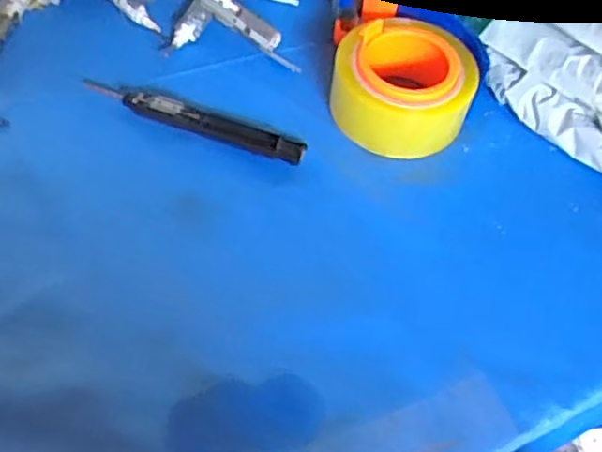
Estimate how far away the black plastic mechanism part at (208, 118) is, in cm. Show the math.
Opposite edges: (82, 80), (304, 153)
True size ≈ 17.2 cm
Size in pixels = √((304 - 82)² + (153 - 80)²) = 234 px
Focal length ≈ 640 px
Depth = focal length × true size / size in pixels = 640 × 17.2 / 234 = 47.0 cm
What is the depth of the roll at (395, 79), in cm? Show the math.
Opposite edges: (330, 84), (479, 84)
True size ≈ 11.2 cm
Size in pixels = 479 - 330 = 149 px
Depth = focal length × true size / size in pixels = 640 × 11.2 / 149 = 48.1 cm
